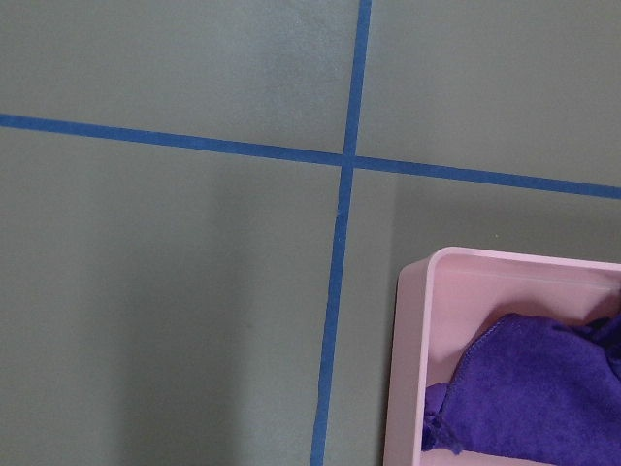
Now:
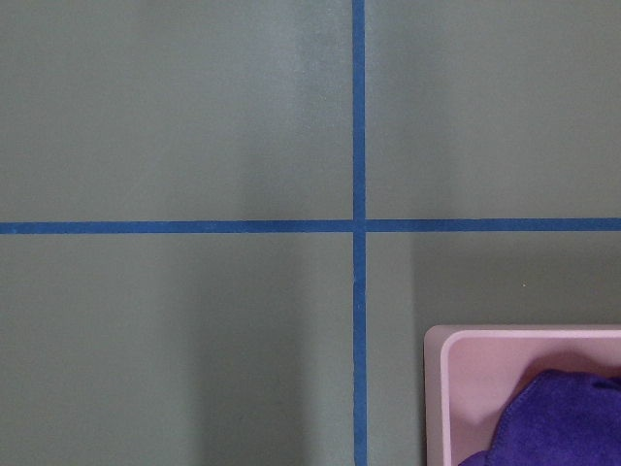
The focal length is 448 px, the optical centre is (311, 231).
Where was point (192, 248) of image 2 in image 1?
[176, 162]
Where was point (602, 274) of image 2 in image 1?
[566, 233]
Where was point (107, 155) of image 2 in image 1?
[94, 55]
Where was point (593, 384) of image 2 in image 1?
[552, 327]
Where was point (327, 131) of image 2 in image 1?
[327, 64]
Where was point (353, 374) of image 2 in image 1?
[327, 304]
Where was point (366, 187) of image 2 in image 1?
[359, 124]
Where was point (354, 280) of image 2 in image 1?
[338, 213]
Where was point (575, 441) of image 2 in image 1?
[529, 381]
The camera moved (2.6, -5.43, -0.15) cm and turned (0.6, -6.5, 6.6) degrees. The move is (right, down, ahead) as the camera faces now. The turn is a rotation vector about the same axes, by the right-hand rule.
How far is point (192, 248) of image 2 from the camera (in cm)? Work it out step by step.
In image 1: (176, 162)
Lens distortion: small
With the camera's turn undone = (176, 162) rotated by (-0.6, 6.5, -6.6) degrees = (223, 181)
Parallax in y = 181 - 248 = -67 px
Pixels from centre = 181 - 231 = -50 px
Depth = (focal length * move down - pixels from centre * move ahead) / parallax = (448 * (-5.43) - (-50) * (-0.15)) / (-67) = (-2432.64 - 7.5) / (-67) = -2440.14 / (-67) = 36.4 cm
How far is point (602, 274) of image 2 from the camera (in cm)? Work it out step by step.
In image 1: (566, 233)
Lens distortion: small
With the camera's turn undone = (566, 233) rotated by (-0.6, 6.5, -6.6) degrees = (637, 203)
Parallax in y = 203 - 274 = -71 px
Pixels from centre = 203 - 231 = -28 px
Depth = (focal length * move down - pixels from centre * move ahead) / parallax = (448 * (-5.43) - (-28) * (-0.15)) / (-71) = (-2432.64 - 4.2) / (-71) = -2436.84 / (-71) = 34.3 cm
